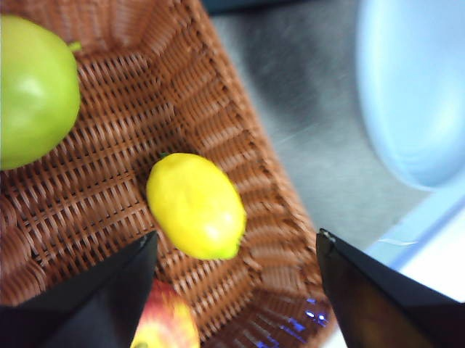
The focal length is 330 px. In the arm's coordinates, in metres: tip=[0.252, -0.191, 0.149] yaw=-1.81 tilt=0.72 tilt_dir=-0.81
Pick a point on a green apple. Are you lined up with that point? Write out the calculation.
Green apple: pixel (33, 90)
Going straight down, the gripper lands at: (181, 244)
Offset right in the picture ≈ -0.085 m
Offset up in the picture ≈ 0.075 m
Picture right, in the arm's axes = (cos(yaw), sin(yaw)) = (cos(-1.81), sin(-1.81)) = (-0.237, -0.972)
Picture up, in the arm's axes = (-sin(yaw), cos(yaw)) = (0.972, -0.237)
Move = offset right × picture right + offset up × picture up = -0.085 × (-0.237, -0.972) + 0.075 × (0.972, -0.237) = (0.093, 0.065) m
Goal = tip + move = (0.252, -0.191) + (0.093, 0.065) = (0.345, -0.126) m
Distance to move = √(0.093² + 0.065²) = 0.113 m
Lined up (within 0.02 m)? 0.113 ≥ 0.02, so no
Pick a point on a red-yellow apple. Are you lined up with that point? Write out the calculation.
Red-yellow apple: pixel (168, 319)
Going straight down, the gripper lands at: (181, 244)
Offset right in the picture ≈ -0.011 m
Offset up in the picture ≈ -0.039 m
Picture right, in the arm's axes = (cos(yaw), sin(yaw)) = (cos(-1.81), sin(-1.81)) = (-0.237, -0.972)
Picture up, in the arm's axes = (-sin(yaw), cos(yaw)) = (0.972, -0.237)
Move = offset right × picture right + offset up × picture up = -0.011 × (-0.237, -0.972) + (-0.039) × (0.972, -0.237) = (-0.035, 0.020) m
Goal = tip + move = (0.252, -0.191) + (-0.035, 0.020) = (0.217, -0.171) m
Distance to move = √((-0.035)² + 0.020²) = 0.040 m
Lined up (within 0.02 m)? 0.040 ≥ 0.02, so no
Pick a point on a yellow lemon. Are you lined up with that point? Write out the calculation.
Yellow lemon: pixel (197, 205)
Going straight down, the gripper lands at: (181, 244)
Offset right in the picture ≈ 0.006 m
Offset up in the picture ≈ 0.023 m
Picture right, in the arm's axes = (cos(yaw), sin(yaw)) = (cos(-1.81), sin(-1.81)) = (-0.237, -0.972)
Picture up, in the arm's axes = (-sin(yaw), cos(yaw)) = (0.972, -0.237)
Move = offset right × picture right + offset up × picture up = 0.006 × (-0.237, -0.972) + 0.023 × (0.972, -0.237) = (0.021, -0.011) m
Goal = tip + move = (0.252, -0.191) + (0.021, -0.011) = (0.273, -0.202) m
Distance to move = √(0.021² + (-0.011)²) = 0.024 m
Lined up (within 0.02 m)? 0.024 ≥ 0.02, so no
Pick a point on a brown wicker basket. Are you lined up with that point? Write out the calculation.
Brown wicker basket: pixel (117, 109)
Going straight down, the gripper lands at: (181, 244)
Offset right in the picture ≈ -0.042 m
Offset up in the picture ≈ 0.099 m
Picture right, in the arm's axes = (cos(yaw), sin(yaw)) = (cos(-1.81), sin(-1.81)) = (-0.237, -0.972)
Picture up, in the arm's axes = (-sin(yaw), cos(yaw)) = (0.972, -0.237)
Move = offset right × picture right + offset up × picture up = -0.042 × (-0.237, -0.972) + 0.099 × (0.972, -0.237) = (0.106, 0.017) m
Goal = tip + move = (0.252, -0.191) + (0.106, 0.017) = (0.358, -0.174) m
Distance to move = √(0.106² + 0.017²) = 0.107 m
Lined up (within 0.02 m)? 0.107 ≥ 0.02, so no
